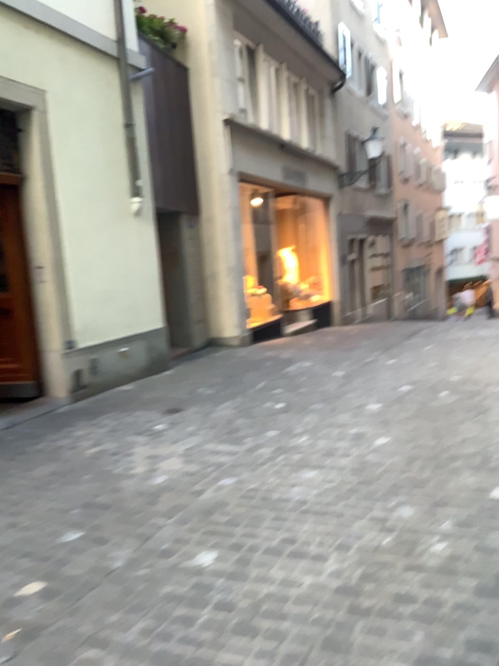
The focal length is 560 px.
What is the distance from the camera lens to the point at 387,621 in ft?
6.52

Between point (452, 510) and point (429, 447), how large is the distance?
99cm

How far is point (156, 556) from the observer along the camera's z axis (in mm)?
2576

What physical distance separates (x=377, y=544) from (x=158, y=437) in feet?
7.41

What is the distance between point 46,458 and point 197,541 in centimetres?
172

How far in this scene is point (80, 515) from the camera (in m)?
3.04

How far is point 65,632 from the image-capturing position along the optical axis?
6.89 feet

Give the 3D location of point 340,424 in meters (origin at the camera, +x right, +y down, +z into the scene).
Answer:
(0.75, 0.80, 4.52)

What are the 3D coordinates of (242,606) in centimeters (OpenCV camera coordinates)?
(-3, 108, 216)

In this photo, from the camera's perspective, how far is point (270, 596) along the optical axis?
7.23 ft

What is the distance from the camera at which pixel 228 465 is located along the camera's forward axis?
12.1 feet

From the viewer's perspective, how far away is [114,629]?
2.09 metres

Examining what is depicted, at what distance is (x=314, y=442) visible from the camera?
4090 mm

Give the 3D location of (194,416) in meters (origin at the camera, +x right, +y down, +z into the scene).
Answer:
(-0.48, 0.81, 4.96)

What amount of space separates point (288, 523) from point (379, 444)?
133 cm

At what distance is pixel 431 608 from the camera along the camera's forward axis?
6.71 ft
